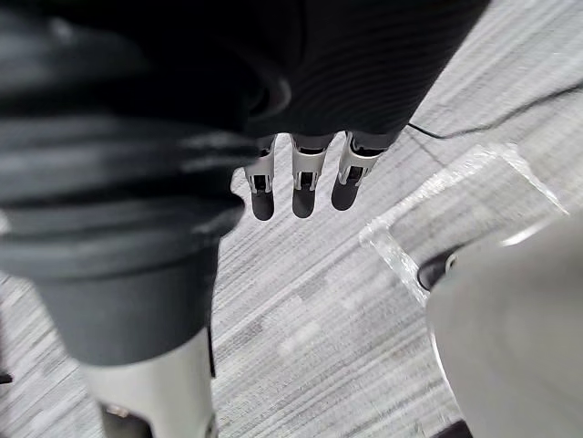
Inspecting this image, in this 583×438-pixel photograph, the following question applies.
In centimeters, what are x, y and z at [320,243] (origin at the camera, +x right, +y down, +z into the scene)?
(8.1, 2.5, 59.1)

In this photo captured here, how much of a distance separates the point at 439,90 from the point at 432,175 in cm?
17.4

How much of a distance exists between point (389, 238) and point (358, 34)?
1.757ft

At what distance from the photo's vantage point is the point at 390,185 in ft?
1.830

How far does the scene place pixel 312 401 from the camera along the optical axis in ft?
1.841

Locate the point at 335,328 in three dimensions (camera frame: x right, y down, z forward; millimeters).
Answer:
(108, 197, 561)

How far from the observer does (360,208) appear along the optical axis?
572 mm

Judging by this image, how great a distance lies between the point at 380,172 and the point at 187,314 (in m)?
0.571

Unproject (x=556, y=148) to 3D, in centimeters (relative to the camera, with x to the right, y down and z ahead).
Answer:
(48.2, -14.7, 47.3)

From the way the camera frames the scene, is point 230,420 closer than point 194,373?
No

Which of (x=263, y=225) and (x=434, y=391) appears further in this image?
(x=263, y=225)

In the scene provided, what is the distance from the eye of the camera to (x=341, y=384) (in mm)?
546

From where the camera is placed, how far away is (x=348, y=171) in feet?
0.456

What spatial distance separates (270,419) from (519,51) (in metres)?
0.884

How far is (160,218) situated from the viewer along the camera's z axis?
4.9 cm

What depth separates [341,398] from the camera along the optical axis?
0.544m

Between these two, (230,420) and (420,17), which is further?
(230,420)

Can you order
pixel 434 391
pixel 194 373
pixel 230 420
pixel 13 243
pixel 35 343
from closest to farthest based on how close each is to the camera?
pixel 13 243 < pixel 194 373 < pixel 434 391 < pixel 230 420 < pixel 35 343

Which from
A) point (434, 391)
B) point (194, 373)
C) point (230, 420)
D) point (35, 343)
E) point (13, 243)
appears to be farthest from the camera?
point (35, 343)

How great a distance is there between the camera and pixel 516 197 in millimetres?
485

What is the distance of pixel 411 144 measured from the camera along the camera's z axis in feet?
1.817

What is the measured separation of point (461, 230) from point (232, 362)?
0.553 metres

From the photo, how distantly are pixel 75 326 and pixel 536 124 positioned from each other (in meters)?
0.693
